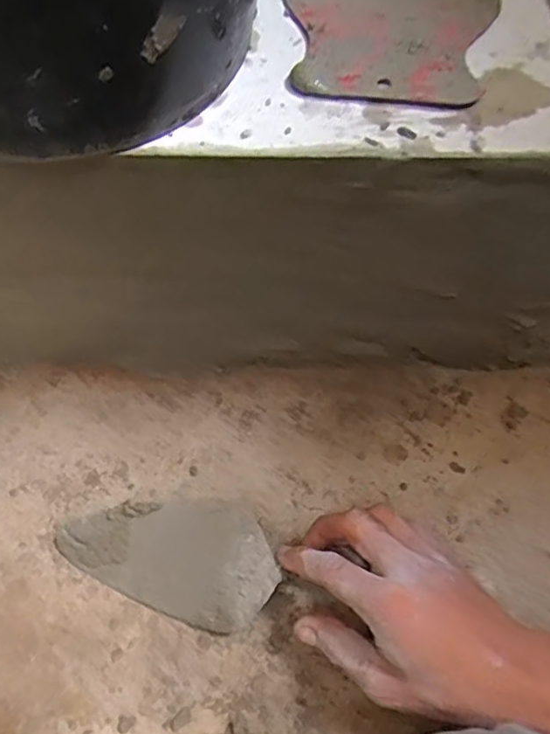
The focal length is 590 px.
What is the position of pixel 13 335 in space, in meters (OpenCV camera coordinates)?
(-0.217, -0.026, 0.486)

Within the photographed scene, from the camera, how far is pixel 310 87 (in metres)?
0.320

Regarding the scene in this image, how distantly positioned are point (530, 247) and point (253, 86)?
0.630 feet

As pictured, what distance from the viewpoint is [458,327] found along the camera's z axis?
0.452 metres

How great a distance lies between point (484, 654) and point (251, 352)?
0.895 ft

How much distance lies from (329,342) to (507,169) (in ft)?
0.672

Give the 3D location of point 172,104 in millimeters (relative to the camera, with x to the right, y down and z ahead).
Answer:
(-51, -130, 296)

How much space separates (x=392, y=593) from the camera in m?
0.332

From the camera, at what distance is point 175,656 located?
0.402 meters

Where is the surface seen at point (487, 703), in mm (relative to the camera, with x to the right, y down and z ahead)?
(114, 181, 317)

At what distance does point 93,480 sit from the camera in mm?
460

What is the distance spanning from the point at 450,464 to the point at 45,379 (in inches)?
13.50

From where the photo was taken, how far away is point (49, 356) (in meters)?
0.500

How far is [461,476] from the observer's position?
473mm

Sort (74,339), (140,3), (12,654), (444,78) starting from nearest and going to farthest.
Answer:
(140,3)
(444,78)
(12,654)
(74,339)

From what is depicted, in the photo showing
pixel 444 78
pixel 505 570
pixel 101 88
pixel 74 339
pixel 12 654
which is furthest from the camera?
pixel 74 339

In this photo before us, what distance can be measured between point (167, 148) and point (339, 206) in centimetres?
10.1

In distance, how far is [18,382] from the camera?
0.495 meters

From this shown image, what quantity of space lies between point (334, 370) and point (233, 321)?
101 mm

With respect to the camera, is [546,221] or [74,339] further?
[74,339]

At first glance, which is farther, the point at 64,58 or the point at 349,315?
the point at 349,315

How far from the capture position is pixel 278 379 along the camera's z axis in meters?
0.505

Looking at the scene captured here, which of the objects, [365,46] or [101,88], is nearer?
[101,88]
